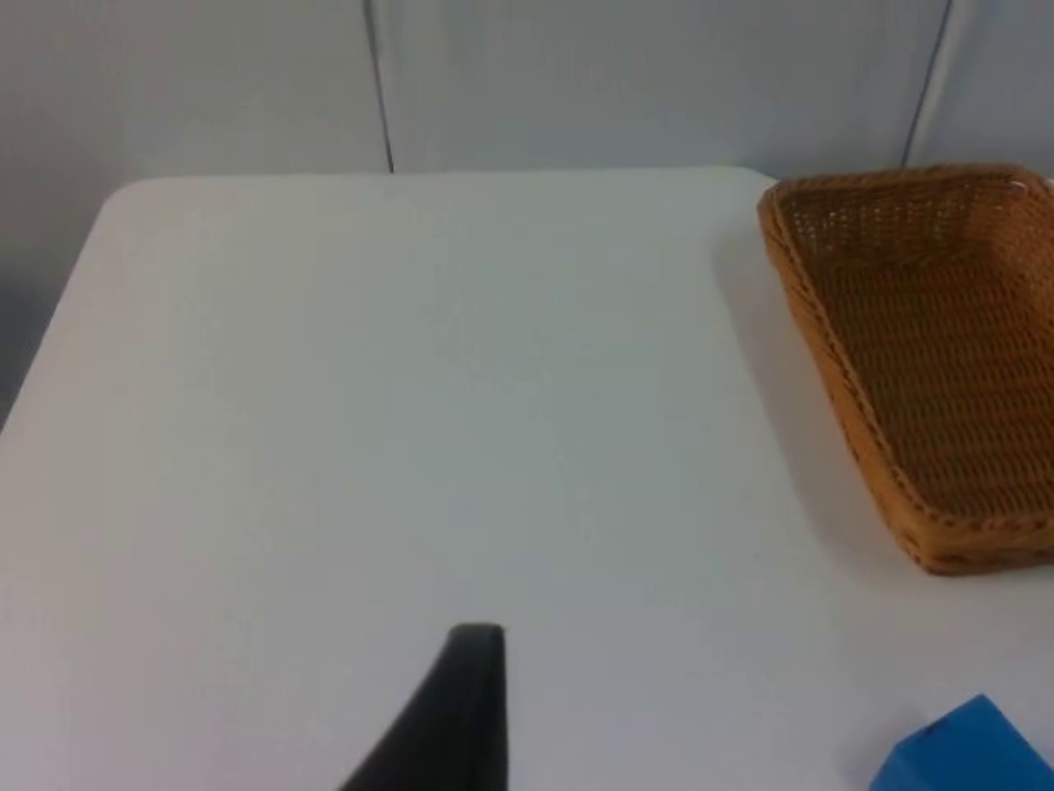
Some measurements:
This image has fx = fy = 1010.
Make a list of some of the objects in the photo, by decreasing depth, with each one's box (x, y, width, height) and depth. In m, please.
- brown wicker basket: [759, 165, 295, 410], 0.660 m
- blue box: [871, 695, 183, 96], 0.416 m

